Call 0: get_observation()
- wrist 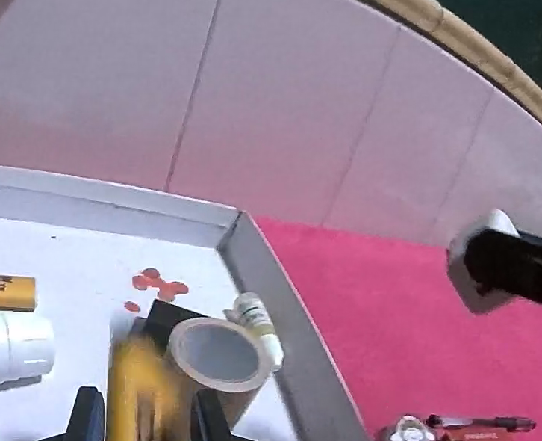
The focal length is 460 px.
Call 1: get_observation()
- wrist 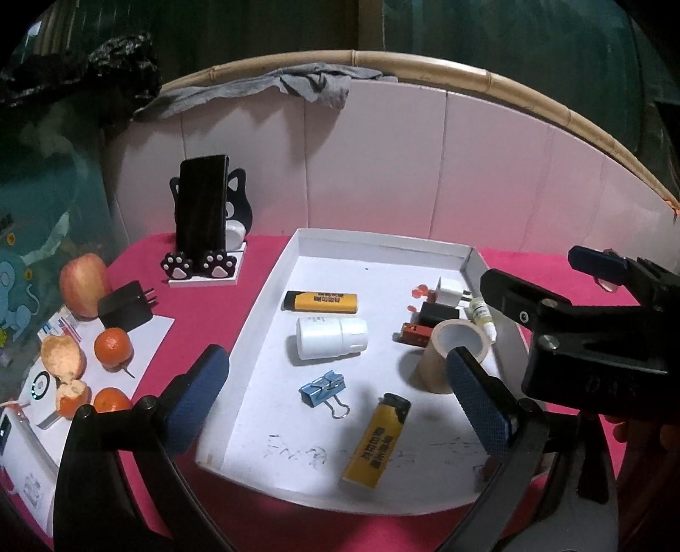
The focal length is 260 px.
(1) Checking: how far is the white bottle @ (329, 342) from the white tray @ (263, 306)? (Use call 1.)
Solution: 7.6 cm
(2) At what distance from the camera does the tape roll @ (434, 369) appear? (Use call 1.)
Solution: 18.9 cm
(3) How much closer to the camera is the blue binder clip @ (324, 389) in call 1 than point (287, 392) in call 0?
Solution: 7.6 cm
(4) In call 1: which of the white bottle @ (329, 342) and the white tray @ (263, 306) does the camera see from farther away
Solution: the white tray
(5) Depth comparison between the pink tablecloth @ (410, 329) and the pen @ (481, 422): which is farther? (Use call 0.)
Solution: the pink tablecloth
